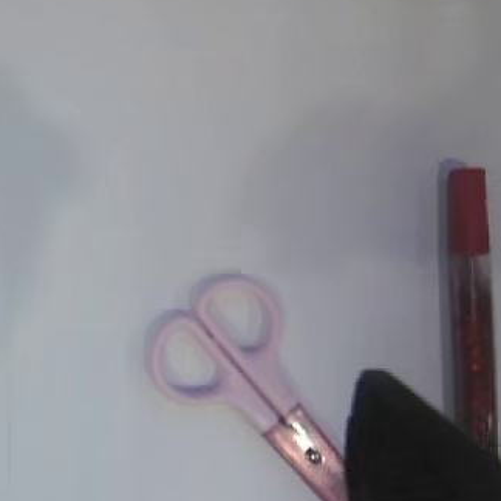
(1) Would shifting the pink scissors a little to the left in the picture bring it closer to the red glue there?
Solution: no
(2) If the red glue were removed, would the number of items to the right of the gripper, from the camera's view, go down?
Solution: yes
